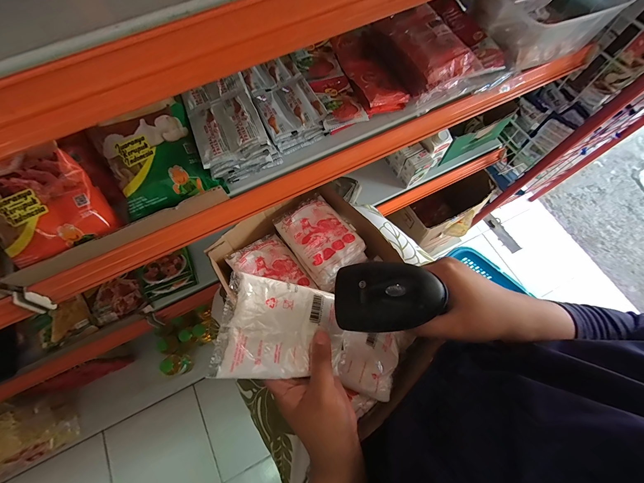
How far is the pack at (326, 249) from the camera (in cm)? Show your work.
Endpoints: (279, 218), (333, 290)
True size ≈ 13.2 cm
Apparent size = √((333 - 279)² + (290 - 218)²) = 90 px
Focal length ≈ 280 px
Depth = focal length · true size / apparent size = 280 · 13.2 / 90 = 41.1 cm
